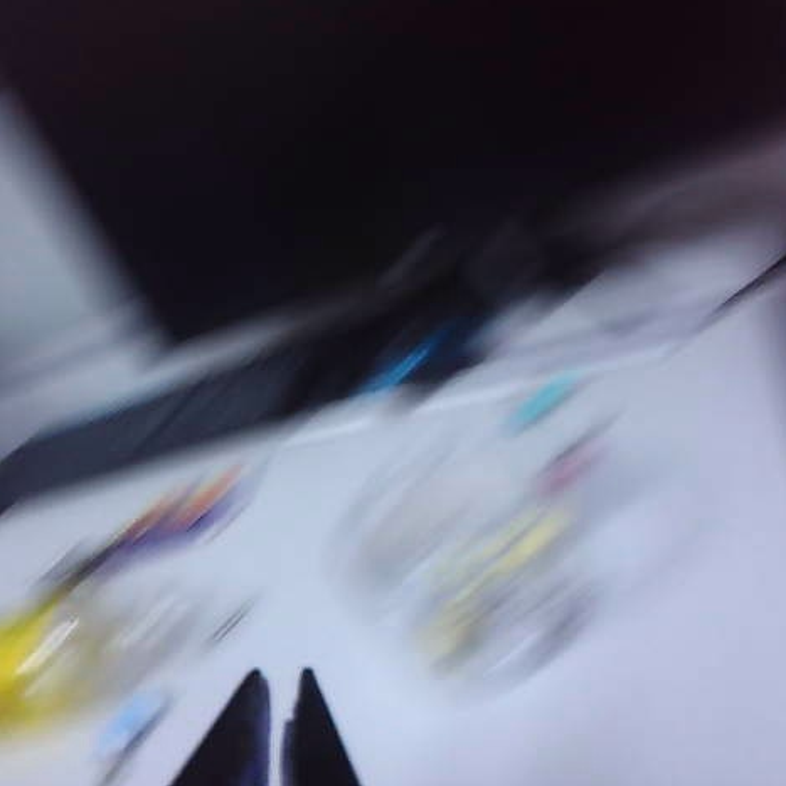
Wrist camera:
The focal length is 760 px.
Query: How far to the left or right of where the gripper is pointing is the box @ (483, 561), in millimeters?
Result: 68 millimeters to the right
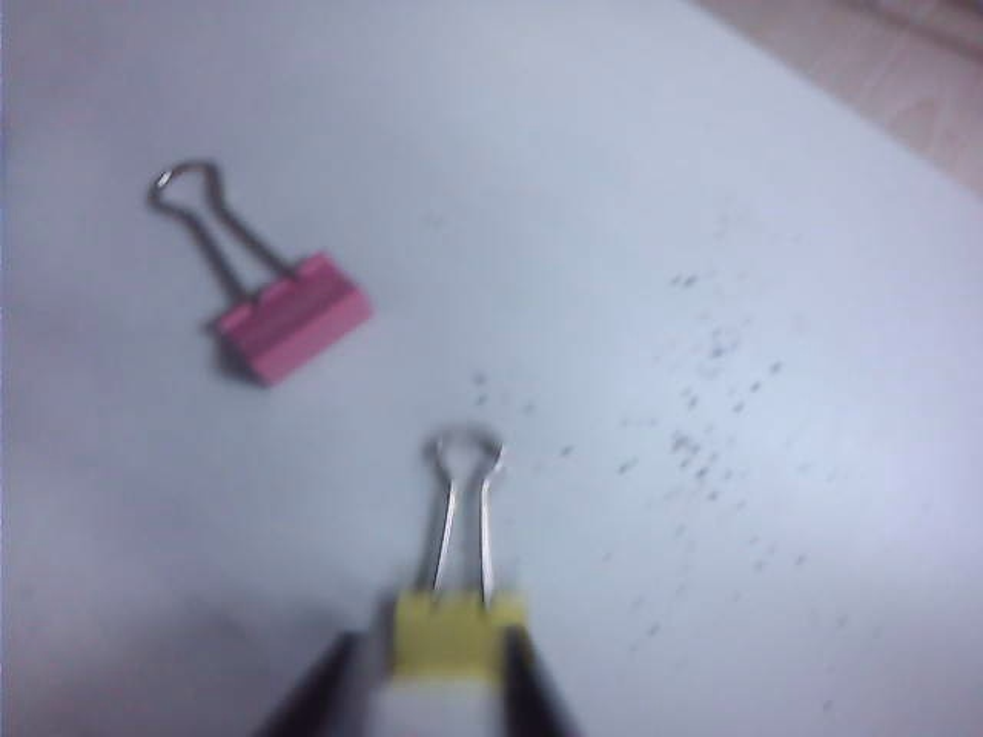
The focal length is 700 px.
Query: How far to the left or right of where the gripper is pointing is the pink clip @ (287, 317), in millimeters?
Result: 33 millimeters to the left
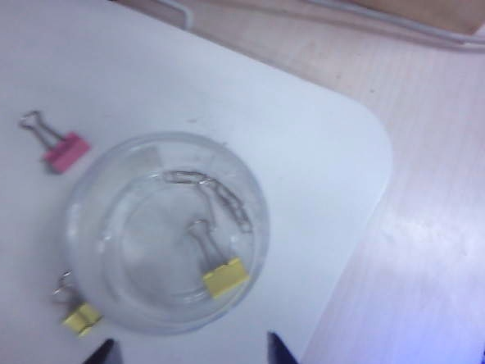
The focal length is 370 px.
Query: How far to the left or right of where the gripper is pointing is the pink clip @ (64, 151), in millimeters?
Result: 99 millimeters to the left
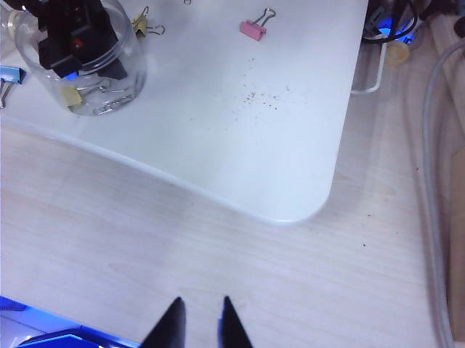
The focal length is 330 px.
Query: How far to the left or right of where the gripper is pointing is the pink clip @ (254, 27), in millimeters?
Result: 22 millimeters to the right
